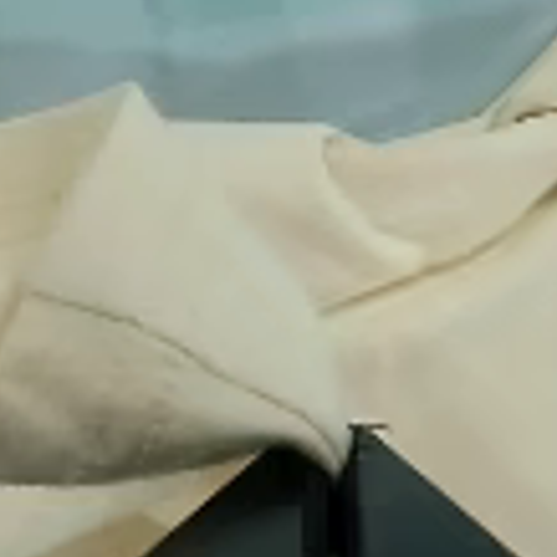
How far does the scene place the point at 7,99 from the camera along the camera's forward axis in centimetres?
30.3

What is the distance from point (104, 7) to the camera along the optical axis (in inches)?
12.25

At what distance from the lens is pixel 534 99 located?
0.358m

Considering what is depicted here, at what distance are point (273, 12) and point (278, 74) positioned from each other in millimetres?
16

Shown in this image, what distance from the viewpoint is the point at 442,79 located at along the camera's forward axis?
35.5cm

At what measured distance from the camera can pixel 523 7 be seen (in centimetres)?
36.6

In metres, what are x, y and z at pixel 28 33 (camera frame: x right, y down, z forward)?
(-0.061, -0.060, 0.303)

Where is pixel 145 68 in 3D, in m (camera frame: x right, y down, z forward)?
(-0.034, -0.054, 0.317)

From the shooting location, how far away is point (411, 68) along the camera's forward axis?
1.149 feet

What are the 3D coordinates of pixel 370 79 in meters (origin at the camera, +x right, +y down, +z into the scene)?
(0.026, -0.056, 0.345)

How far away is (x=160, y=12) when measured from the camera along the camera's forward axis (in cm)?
31.8

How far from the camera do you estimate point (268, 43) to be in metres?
0.331

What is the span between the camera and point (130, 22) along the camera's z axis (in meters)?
0.314
